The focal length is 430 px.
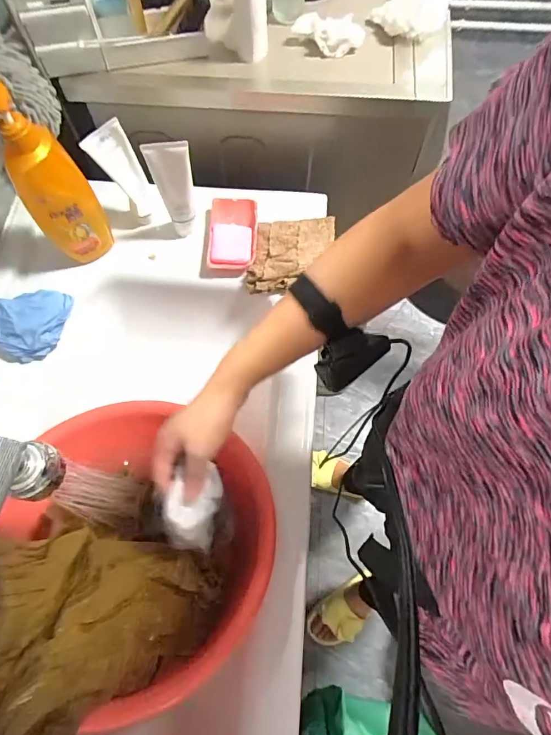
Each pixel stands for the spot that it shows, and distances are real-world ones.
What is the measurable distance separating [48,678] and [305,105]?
0.73m

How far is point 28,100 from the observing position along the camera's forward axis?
573 mm

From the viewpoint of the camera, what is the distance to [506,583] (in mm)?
252

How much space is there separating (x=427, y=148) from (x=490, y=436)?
597 millimetres

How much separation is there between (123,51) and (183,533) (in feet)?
2.17

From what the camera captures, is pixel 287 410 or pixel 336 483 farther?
pixel 336 483

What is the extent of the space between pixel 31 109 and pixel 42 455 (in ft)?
1.66

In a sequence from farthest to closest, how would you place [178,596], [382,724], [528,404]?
[382,724] → [178,596] → [528,404]

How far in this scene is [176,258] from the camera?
660mm

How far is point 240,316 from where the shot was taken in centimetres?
68.2

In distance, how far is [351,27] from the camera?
65.1 cm

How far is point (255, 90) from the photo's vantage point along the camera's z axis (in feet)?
2.04

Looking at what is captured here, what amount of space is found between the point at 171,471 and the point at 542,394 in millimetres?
316

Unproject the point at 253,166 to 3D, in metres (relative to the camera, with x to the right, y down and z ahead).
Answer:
(-0.040, -0.357, 0.758)

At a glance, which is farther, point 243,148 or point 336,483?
point 336,483

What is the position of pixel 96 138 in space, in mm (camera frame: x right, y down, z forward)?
(-237, -301, 555)

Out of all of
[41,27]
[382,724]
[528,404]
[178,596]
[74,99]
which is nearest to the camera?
[528,404]

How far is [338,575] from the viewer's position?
4.188 ft

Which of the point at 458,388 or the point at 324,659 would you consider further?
the point at 324,659

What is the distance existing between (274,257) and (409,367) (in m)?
0.97

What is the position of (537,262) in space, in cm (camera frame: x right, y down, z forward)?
(15.2, -6.1, 25.4)

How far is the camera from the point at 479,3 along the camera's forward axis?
61.64 inches

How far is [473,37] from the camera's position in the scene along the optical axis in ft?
5.74
